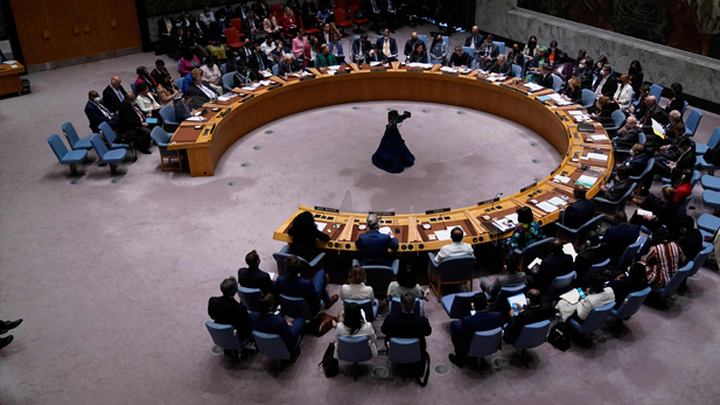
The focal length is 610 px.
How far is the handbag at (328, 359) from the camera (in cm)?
654.3
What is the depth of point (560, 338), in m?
6.97
